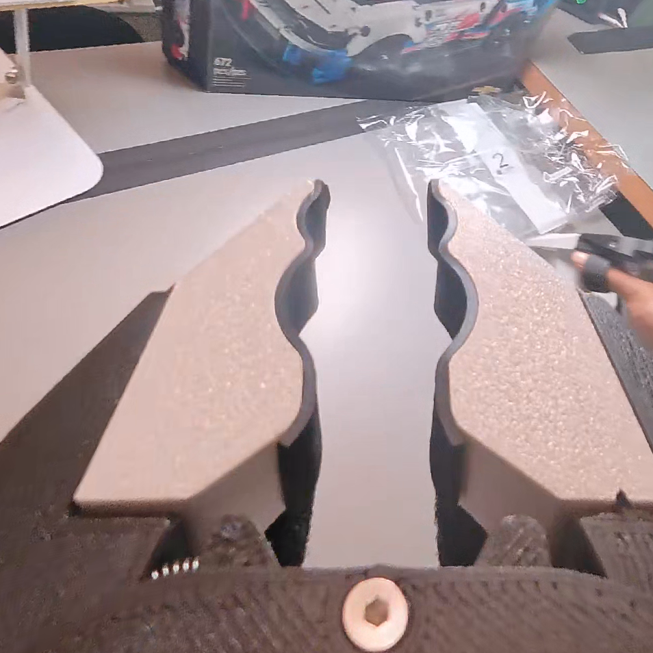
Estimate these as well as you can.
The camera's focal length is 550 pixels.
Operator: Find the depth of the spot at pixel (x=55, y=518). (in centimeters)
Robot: ~6.9 cm
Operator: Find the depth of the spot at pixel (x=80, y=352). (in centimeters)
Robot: ~42.6 cm
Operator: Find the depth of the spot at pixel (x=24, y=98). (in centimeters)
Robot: ~51.2 cm
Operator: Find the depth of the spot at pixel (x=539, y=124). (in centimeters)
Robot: ~61.2 cm
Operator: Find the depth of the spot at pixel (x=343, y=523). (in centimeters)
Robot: ~41.1 cm
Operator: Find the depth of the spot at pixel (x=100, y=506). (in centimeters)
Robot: ~7.0 cm
